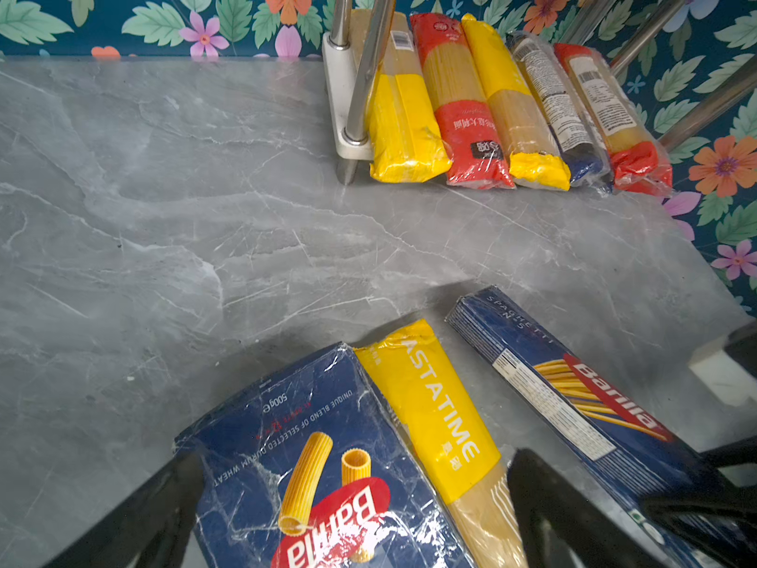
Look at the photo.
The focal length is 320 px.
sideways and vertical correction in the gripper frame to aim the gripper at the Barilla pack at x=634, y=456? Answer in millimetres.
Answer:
Move 196 mm right and 118 mm down.
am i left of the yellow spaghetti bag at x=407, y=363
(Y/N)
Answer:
Y
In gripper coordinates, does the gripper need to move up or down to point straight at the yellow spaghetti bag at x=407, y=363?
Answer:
Move the gripper down.
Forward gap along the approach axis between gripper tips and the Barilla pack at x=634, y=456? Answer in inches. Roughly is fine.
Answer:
About 3 in.
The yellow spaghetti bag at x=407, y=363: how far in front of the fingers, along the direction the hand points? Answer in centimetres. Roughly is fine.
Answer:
Something like 18 cm.
